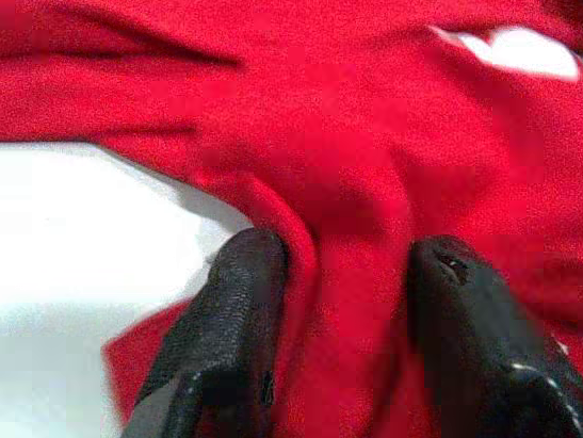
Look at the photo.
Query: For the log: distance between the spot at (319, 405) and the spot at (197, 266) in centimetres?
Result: 4.3
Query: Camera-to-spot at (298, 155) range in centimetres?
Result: 9.4
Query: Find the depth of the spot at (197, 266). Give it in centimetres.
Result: 10.3
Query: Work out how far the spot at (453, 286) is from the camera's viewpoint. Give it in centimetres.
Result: 7.0
